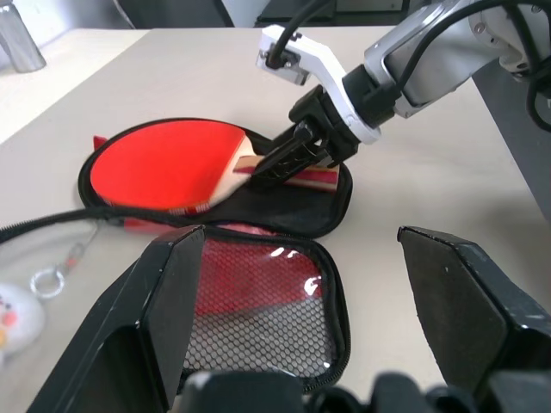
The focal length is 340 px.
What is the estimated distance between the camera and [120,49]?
2.132 feet

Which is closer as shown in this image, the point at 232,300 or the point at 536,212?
the point at 232,300

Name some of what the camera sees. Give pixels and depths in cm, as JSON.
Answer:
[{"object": "table tennis paddle", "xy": [173, 164], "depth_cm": 34.9}]

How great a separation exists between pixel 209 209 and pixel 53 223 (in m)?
0.13

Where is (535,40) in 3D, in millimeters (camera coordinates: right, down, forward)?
(144, -94, 186)

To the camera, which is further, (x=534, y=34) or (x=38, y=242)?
(x=38, y=242)

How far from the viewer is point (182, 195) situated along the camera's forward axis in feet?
1.02

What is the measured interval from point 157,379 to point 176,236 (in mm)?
33

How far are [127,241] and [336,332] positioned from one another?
18.3cm

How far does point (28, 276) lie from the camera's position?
26.3 centimetres

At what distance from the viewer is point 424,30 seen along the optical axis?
0.20 m

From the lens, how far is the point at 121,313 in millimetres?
61

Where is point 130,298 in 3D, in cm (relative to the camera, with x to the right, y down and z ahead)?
(-2.7, 1.6, 6.3)

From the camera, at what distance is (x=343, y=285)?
24.2 cm

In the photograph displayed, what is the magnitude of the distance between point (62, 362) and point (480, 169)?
1.193 ft

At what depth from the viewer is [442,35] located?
0.20 metres

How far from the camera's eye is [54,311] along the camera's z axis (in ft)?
0.80

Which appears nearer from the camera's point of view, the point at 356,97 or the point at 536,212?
the point at 356,97
